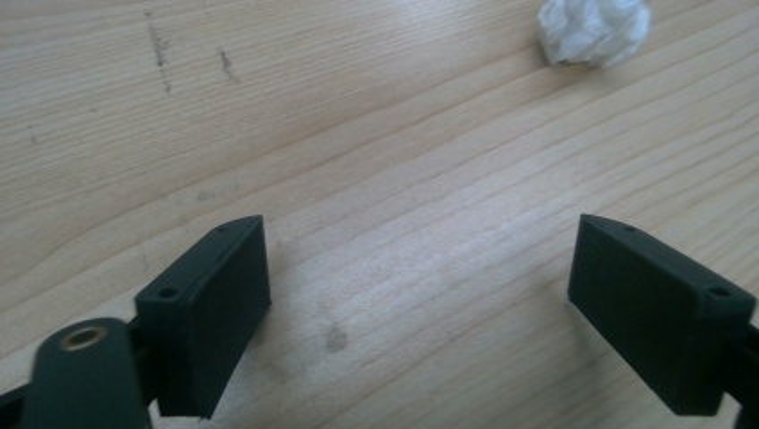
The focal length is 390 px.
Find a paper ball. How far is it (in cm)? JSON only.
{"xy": [595, 31], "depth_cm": 12.0}
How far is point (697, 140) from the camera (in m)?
0.136
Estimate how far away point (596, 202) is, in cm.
12.6
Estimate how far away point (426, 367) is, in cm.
10.5
